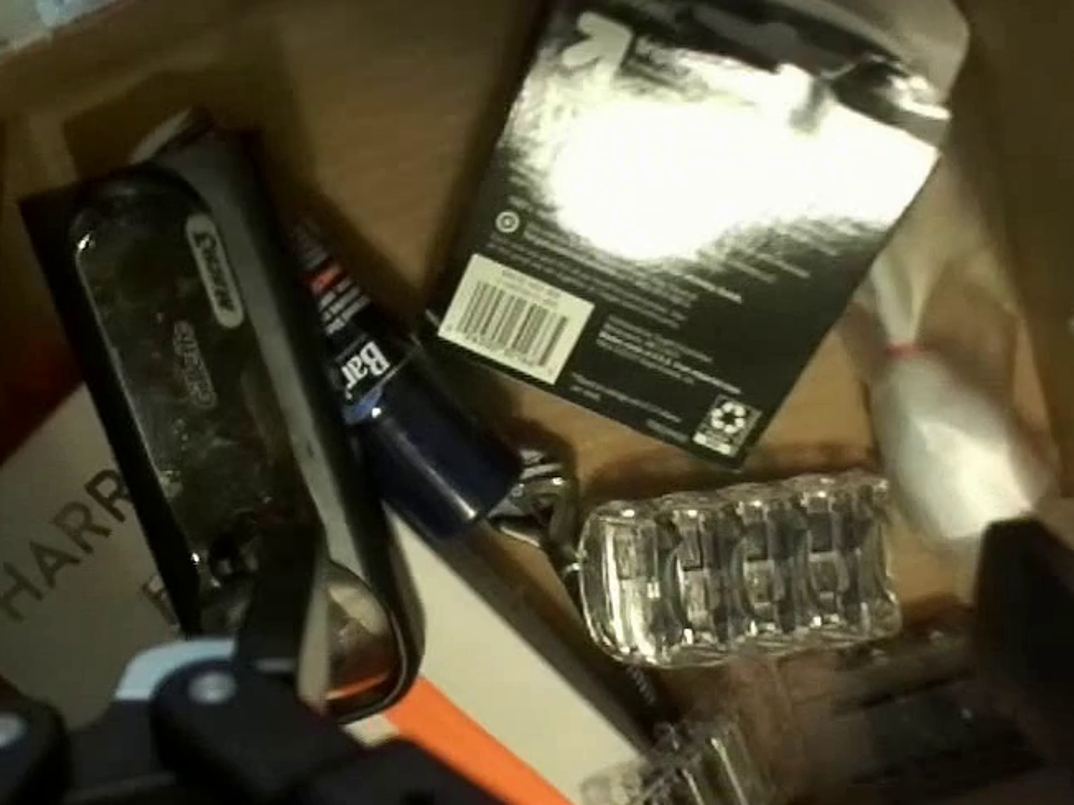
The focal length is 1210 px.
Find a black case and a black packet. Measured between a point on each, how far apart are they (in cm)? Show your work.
Black case: at (211, 420), depth ≈ 28.7 cm
Black packet: at (672, 206), depth ≈ 28.5 cm
Offset across the image ≈ 12.1 cm
Depth offset = 28.7 - 28.5 = 0.2 cm
Distance = sqrt(offset across the image^2 + depth offset^2) = sqrt(12.1^2 + 0.2^2) = 12.1 cm
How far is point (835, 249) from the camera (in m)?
0.286
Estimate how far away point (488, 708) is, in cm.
33.2
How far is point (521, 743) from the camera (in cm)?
33.5
